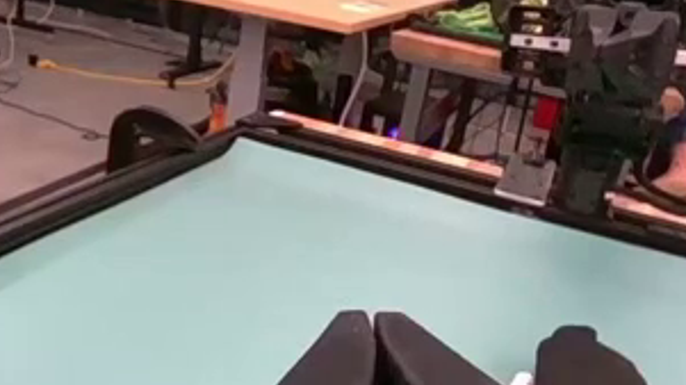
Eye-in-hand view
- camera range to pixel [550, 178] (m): 0.81
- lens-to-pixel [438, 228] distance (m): 0.74
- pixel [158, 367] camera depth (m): 0.44
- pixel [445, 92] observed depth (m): 2.14
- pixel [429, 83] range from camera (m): 2.06
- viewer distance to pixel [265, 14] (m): 1.72
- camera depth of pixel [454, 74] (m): 2.06
